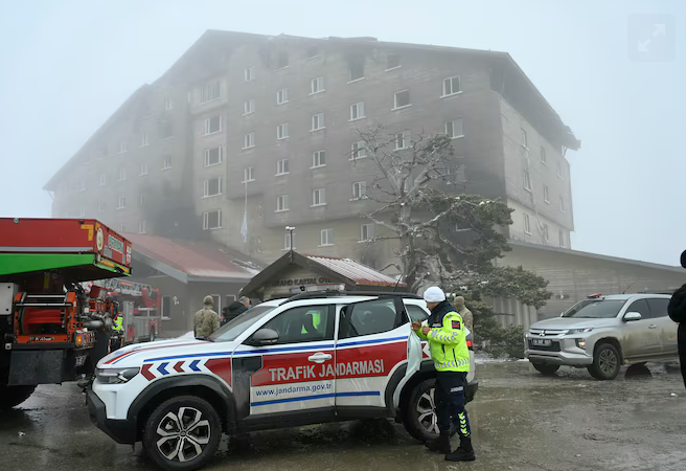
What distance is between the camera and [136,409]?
5320mm

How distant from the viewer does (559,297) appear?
23.3 m

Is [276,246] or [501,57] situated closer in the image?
[501,57]

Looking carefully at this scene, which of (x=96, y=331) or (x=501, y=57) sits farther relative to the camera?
(x=501, y=57)

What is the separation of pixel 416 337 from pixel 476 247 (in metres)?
15.9

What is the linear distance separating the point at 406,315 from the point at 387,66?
25.7 meters

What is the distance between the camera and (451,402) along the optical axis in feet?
19.0

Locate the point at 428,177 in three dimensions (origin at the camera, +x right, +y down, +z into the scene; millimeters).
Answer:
(3534, -2406, 22750)

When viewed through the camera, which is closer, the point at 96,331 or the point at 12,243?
the point at 12,243

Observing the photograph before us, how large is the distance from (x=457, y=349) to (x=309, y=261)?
8.96 metres

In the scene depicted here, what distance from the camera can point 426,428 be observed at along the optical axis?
634 cm

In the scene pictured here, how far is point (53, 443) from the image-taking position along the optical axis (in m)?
6.68

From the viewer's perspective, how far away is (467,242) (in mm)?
25828

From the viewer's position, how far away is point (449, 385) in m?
5.82

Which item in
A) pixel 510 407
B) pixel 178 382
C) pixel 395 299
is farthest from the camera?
pixel 510 407

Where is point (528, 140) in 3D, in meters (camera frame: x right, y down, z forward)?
(10.11, -5.16, 29.89)

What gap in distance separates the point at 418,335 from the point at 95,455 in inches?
151

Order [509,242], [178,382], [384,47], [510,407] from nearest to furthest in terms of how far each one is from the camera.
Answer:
[178,382] → [510,407] → [509,242] → [384,47]

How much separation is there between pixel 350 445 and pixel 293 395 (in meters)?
1.16

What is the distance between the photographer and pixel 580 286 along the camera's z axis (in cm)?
2292

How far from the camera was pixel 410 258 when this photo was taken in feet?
69.6

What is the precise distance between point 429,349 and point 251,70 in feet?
108

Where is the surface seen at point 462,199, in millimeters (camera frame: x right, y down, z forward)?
(4719, -1422, 21625)
